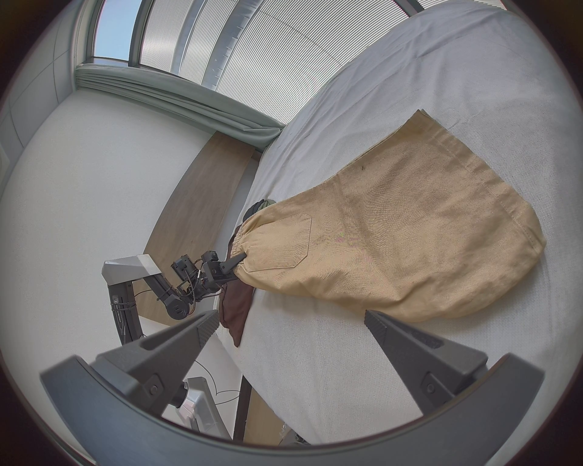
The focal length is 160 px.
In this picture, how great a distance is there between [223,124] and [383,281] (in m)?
1.439

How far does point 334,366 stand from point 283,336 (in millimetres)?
130

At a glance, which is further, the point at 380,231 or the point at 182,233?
the point at 182,233

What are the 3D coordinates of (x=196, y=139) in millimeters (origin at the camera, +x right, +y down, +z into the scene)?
(-799, -793, 1080)

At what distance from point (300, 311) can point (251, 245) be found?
169 millimetres

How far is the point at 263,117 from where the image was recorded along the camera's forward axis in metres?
1.059

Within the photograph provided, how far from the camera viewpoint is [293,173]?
0.529 metres

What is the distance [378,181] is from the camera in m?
0.207

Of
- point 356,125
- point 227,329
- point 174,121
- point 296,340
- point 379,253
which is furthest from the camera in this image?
point 174,121

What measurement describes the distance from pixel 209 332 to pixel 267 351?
28.8cm

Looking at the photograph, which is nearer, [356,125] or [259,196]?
[356,125]

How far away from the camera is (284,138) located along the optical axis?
915mm

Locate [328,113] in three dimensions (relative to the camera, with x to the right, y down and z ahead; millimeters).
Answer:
(142, -453, 498)

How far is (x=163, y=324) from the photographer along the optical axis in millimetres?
641

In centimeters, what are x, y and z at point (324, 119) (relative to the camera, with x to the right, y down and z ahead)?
(12.5, -42.1, 49.8)

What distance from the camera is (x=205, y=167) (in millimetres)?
1034

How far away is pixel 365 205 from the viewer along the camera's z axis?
0.213 meters

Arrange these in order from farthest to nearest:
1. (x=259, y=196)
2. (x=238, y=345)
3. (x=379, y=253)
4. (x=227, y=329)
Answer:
(x=259, y=196) → (x=227, y=329) → (x=238, y=345) → (x=379, y=253)

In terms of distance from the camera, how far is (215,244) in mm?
941

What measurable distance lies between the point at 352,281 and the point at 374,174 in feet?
0.535

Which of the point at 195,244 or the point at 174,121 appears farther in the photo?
the point at 174,121

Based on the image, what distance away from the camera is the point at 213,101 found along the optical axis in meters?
0.894

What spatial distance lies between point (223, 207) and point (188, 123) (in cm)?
90.6
